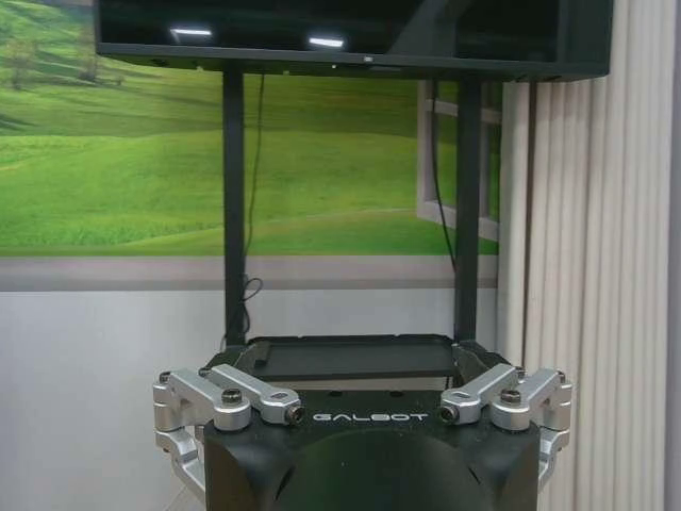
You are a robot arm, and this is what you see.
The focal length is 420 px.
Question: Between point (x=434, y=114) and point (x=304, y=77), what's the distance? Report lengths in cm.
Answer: Approximately 32.7 cm.

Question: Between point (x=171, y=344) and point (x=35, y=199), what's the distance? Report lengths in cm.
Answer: Approximately 47.1 cm.

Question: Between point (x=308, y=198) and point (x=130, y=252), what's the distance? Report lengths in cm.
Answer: Approximately 44.9 cm.

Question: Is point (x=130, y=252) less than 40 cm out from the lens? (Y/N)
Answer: N

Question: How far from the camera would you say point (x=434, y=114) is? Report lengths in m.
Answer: Estimated at 1.016 m.

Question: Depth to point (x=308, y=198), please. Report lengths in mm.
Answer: Approximately 1017 mm.

